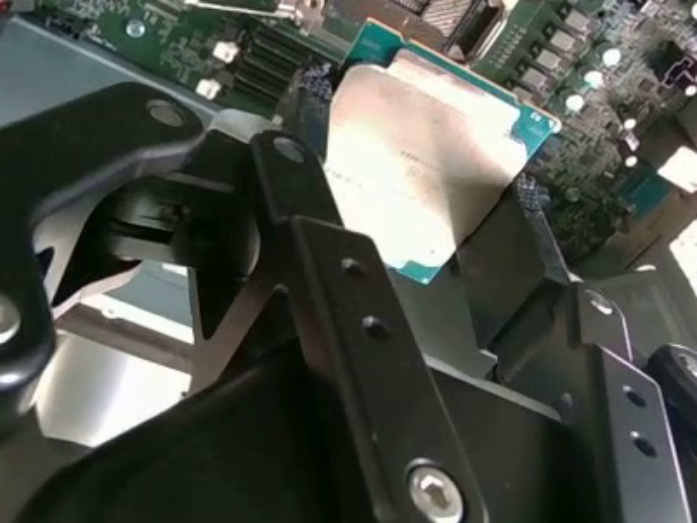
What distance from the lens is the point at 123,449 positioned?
0.207 ft

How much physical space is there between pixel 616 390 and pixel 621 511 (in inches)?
0.88

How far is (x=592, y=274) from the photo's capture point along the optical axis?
1.186ft

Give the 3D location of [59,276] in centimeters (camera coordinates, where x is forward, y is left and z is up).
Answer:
(9.1, 3.8, -0.2)

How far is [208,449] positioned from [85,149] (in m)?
0.04

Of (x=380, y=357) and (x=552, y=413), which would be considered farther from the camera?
(x=552, y=413)

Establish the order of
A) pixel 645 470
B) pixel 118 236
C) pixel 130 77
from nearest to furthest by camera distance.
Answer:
pixel 645 470, pixel 118 236, pixel 130 77

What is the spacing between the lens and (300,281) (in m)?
0.09

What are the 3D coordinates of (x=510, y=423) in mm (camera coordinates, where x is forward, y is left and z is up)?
(90, -21, -21)

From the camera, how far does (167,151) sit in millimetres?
97

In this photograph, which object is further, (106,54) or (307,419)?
(106,54)

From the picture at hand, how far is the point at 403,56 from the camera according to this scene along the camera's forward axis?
134 millimetres

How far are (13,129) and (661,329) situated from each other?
276mm

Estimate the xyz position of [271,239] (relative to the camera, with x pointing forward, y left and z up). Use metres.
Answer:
(0.094, 0.011, 0.003)

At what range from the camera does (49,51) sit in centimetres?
29.2

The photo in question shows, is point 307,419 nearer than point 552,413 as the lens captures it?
Yes

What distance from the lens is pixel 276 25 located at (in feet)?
0.98

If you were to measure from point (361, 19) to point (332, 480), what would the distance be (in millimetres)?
259

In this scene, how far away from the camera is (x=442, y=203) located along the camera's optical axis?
0.502 ft

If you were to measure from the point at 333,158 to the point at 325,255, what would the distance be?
63 mm

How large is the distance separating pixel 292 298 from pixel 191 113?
39 millimetres

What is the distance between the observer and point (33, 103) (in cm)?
26.3

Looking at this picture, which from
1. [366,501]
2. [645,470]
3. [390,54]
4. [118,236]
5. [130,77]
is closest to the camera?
[366,501]
